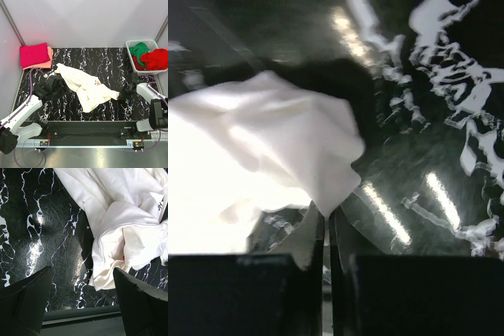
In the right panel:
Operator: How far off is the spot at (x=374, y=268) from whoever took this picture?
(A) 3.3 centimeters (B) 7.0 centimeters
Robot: A
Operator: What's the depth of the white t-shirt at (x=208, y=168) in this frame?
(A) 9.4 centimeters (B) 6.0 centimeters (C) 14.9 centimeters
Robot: C
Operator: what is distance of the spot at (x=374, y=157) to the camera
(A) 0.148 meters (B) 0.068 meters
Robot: A
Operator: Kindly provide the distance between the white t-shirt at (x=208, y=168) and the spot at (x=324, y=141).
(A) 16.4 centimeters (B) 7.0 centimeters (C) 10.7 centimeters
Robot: B
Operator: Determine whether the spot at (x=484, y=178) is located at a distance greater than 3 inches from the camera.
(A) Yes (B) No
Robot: A
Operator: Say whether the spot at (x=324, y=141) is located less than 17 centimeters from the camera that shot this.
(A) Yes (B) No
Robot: A
